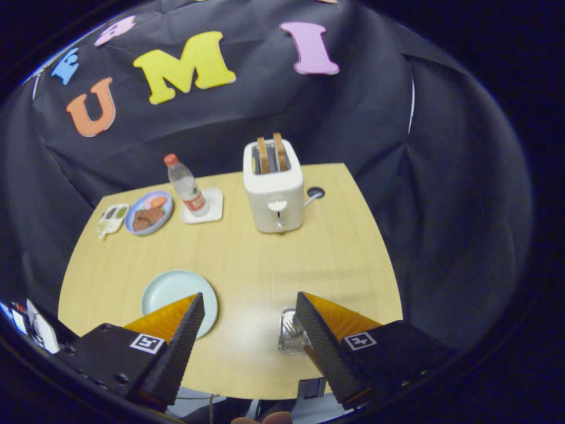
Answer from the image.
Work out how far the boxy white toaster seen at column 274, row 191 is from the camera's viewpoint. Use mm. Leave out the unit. 358
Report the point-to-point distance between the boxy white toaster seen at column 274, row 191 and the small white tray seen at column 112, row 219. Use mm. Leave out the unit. 639
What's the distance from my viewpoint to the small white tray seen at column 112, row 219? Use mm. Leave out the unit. 501
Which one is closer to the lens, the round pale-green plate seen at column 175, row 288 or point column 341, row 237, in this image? round pale-green plate seen at column 175, row 288
